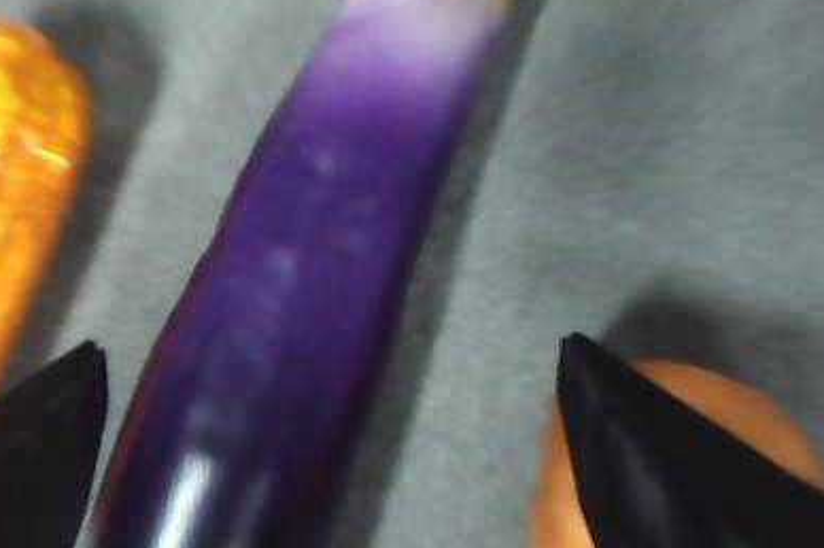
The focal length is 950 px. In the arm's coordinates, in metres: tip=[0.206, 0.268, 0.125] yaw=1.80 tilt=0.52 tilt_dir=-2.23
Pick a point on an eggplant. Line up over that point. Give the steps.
Eggplant: at (315, 251)
Going straight down, the gripper lands at: (482, 283)
Offset right in the picture ~ -0.023 m
Offset up in the picture ~ 0.010 m
Picture right, in the arm's axes = (cos(yaw), sin(yaw)) = (cos(1.80), sin(1.80)) = (-0.227, 0.974)
Picture up, in the arm's axes = (-sin(yaw), cos(yaw)) = (-0.974, -0.227)
Move = offset right * picture right + offset up * picture up = -0.023 * (-0.227, 0.974) + 0.010 * (-0.974, -0.227) = (-0.005, -0.025) m
Goal = tip + move = (0.206, 0.268) + (-0.005, -0.025) = (0.201, 0.243) m
Length of the move = sqrt((-0.005)**2 + (-0.025)**2) = 0.025 m
Lined up already (within 0.02 m)? 0.025 >= 0.02, so no
